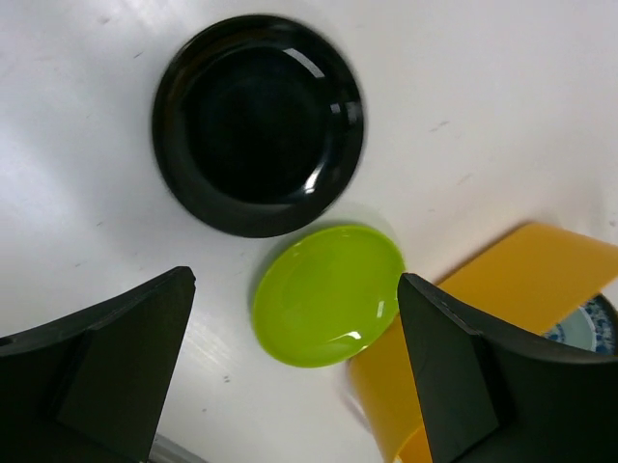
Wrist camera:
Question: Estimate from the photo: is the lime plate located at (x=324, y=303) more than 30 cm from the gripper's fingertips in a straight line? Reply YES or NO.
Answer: NO

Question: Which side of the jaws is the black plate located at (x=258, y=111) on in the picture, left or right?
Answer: Left

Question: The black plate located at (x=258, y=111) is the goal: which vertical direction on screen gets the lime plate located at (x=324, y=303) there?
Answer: Up

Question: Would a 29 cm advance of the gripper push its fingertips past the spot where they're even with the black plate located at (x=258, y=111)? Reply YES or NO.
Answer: YES

